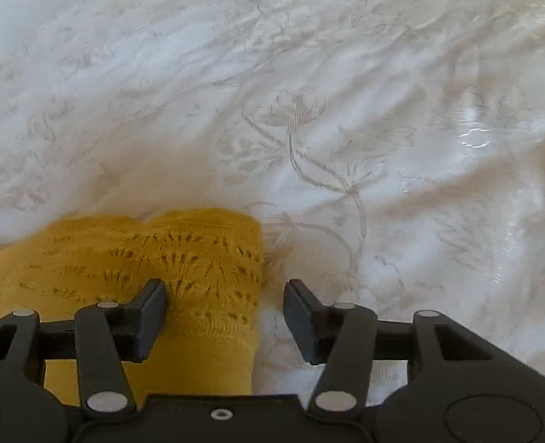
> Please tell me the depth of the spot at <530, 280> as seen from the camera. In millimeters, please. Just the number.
123
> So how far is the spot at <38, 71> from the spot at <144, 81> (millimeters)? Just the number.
310
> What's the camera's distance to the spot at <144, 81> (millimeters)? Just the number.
338
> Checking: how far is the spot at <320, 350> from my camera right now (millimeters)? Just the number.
98
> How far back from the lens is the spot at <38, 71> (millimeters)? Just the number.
496
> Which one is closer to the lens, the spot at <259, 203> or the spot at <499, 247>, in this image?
spot at <499, 247>
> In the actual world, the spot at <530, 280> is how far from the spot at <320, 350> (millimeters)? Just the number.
91
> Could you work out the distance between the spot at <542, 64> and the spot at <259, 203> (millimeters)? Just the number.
208
